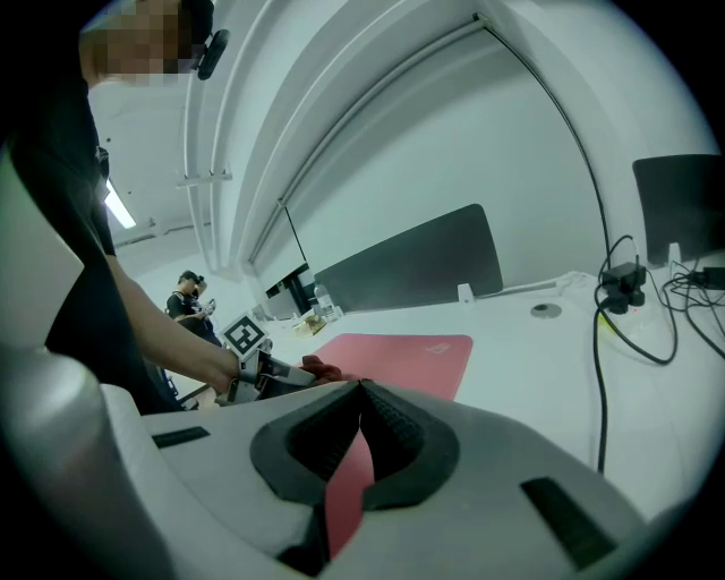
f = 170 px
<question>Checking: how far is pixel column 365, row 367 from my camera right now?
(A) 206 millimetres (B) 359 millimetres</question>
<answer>(B)</answer>
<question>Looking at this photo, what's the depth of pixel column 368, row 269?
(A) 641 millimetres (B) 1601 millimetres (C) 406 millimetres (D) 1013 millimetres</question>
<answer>(A)</answer>
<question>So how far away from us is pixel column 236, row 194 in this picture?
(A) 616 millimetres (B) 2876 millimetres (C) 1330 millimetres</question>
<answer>(C)</answer>
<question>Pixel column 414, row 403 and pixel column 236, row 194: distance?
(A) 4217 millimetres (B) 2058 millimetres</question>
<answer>(B)</answer>
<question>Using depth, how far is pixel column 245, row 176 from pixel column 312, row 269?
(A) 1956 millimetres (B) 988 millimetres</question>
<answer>(B)</answer>
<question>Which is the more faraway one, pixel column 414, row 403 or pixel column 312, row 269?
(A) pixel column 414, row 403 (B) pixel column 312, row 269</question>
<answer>(B)</answer>
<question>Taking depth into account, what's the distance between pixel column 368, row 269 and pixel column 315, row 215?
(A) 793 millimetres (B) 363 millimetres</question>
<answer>(A)</answer>
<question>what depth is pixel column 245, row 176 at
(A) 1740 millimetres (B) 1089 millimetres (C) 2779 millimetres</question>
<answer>(B)</answer>
